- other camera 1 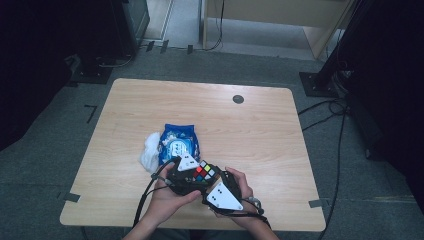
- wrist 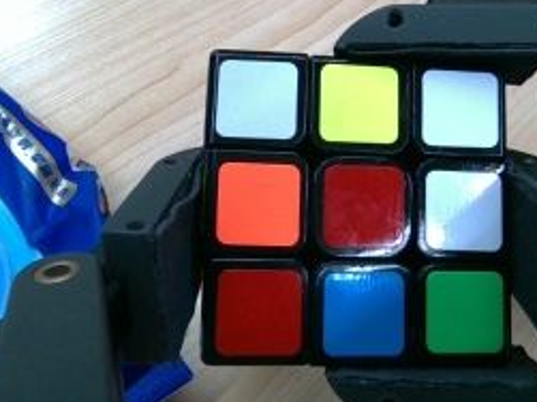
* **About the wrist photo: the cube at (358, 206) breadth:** 1.6 centimeters
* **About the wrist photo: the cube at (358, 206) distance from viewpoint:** 8.8 centimeters
